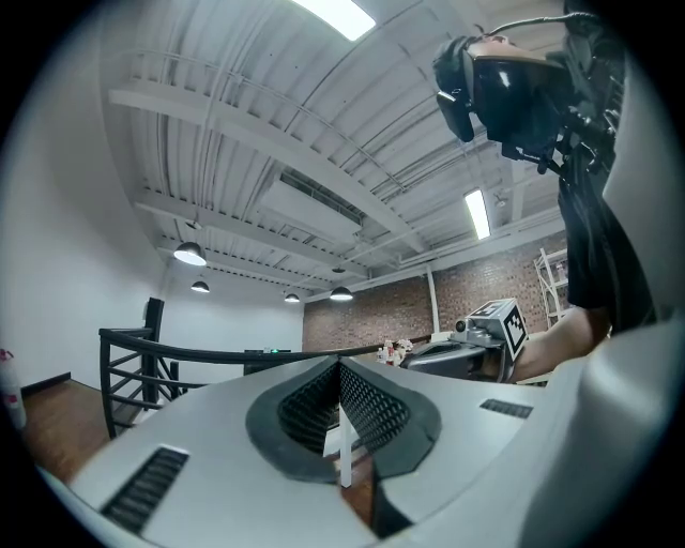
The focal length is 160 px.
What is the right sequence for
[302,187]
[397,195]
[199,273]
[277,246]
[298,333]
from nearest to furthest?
[302,187] < [397,195] < [277,246] < [199,273] < [298,333]

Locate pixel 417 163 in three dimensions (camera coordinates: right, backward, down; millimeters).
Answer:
(940, -1662, -1343)

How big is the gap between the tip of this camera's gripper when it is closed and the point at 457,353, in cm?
14.5

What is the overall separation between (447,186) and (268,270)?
15.512ft

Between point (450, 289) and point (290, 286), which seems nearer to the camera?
point (450, 289)

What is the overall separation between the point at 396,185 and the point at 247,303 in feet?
18.226

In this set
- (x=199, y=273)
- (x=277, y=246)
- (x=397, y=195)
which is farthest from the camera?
(x=199, y=273)

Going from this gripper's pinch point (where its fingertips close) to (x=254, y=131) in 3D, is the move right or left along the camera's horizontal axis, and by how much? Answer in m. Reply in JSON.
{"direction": "left", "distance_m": 0.785}

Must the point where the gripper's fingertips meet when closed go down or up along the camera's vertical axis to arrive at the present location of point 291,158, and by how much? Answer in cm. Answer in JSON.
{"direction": "up", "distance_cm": 117.0}

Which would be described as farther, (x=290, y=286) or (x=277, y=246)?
(x=290, y=286)

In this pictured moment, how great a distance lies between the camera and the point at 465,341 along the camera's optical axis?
192 mm

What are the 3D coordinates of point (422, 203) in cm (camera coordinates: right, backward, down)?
(129.5, -232.9, -109.8)

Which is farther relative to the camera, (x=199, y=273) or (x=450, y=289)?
(x=199, y=273)

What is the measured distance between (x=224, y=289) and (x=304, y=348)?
3.747 meters

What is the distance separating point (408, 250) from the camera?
3.656 metres

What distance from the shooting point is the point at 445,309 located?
3040 millimetres

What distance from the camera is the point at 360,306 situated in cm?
470.6

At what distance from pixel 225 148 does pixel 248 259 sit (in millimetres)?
3244

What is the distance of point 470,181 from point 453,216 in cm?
85.2

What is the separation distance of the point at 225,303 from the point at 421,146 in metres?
6.173

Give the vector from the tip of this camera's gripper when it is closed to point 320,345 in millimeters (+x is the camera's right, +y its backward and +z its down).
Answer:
(-754, -5365, 2563)

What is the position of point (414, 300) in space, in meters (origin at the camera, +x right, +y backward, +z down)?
(1.726, -3.594, 0.662)

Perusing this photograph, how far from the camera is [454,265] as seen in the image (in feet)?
10.180

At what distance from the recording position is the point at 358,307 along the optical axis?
475.2 centimetres

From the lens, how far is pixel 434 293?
3214mm

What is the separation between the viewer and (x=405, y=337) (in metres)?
3.518

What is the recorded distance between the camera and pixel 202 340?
12.476 ft
